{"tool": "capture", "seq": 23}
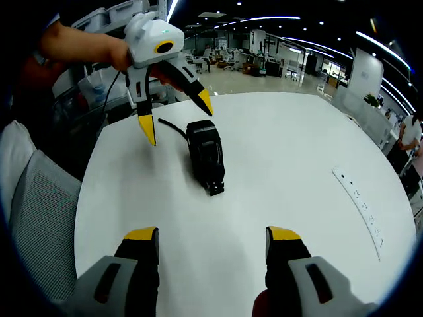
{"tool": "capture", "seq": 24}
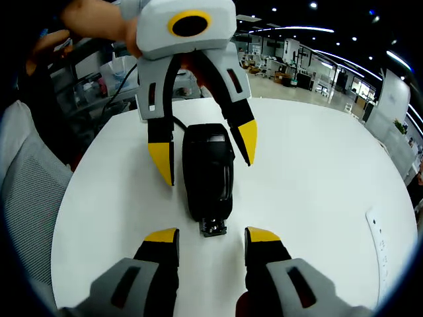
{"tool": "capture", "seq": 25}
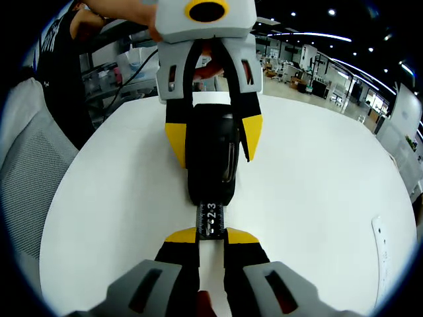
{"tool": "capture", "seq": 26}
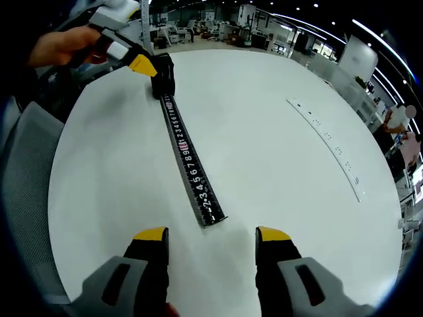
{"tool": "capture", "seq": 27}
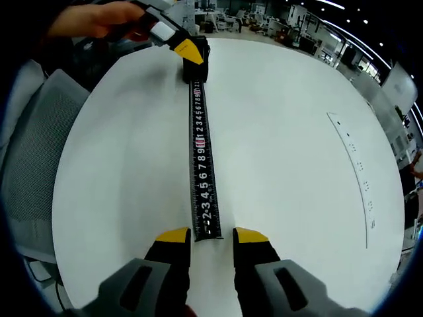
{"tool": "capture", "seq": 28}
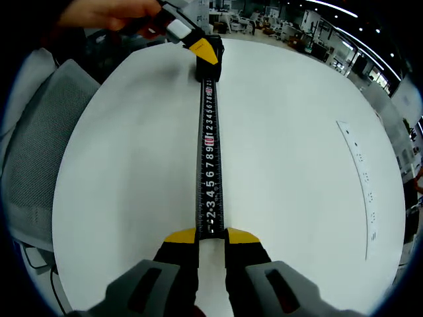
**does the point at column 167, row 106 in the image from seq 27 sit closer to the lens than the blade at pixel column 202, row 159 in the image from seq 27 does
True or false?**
False

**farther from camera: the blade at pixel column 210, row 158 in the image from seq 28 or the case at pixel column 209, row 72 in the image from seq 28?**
The case

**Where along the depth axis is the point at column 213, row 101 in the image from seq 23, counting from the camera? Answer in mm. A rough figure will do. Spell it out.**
Four hundred fifty millimetres

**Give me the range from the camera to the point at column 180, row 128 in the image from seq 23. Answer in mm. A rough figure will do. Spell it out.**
Three hundred forty-three millimetres

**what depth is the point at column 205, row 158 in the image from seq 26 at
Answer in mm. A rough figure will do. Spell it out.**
One hundred eighty-four millimetres

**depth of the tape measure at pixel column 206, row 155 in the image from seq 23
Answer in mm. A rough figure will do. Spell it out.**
One hundred ninety-three millimetres

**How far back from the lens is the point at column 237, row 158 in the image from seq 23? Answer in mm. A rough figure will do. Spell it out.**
Two hundred sixty-nine millimetres

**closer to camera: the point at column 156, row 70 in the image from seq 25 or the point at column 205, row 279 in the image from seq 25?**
The point at column 205, row 279 in the image from seq 25

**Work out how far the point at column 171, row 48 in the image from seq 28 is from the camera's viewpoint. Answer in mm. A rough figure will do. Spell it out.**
Three hundred twenty-nine millimetres

